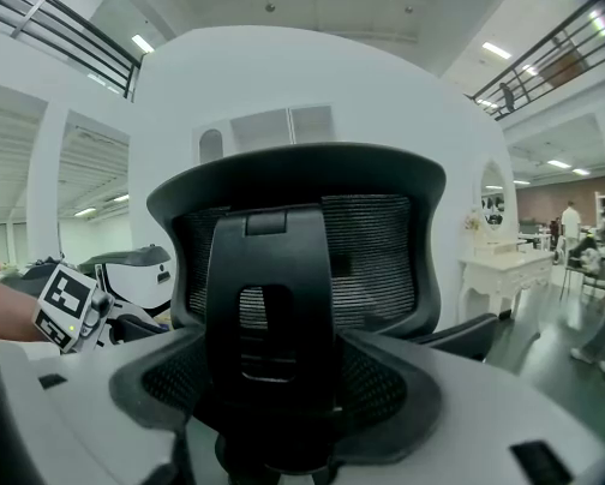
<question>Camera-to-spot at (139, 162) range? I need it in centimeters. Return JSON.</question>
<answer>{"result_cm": 129.6}</answer>
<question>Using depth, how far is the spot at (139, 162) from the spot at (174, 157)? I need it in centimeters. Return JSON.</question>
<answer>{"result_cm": 54.0}</answer>
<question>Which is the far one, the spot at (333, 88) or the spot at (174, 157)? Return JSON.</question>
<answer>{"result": "spot at (174, 157)"}</answer>
